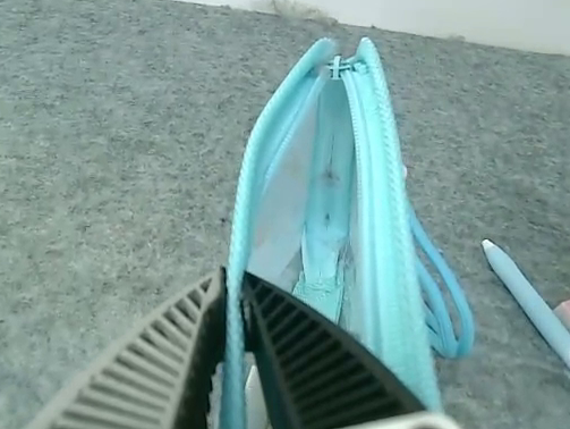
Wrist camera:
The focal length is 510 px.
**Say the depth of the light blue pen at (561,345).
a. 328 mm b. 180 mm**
a.

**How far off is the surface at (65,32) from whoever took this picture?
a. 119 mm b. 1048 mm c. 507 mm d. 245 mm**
c.

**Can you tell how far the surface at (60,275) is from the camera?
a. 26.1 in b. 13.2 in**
b.

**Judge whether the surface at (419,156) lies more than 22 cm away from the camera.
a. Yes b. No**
a.

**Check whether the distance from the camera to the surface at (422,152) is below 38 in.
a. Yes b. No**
a.

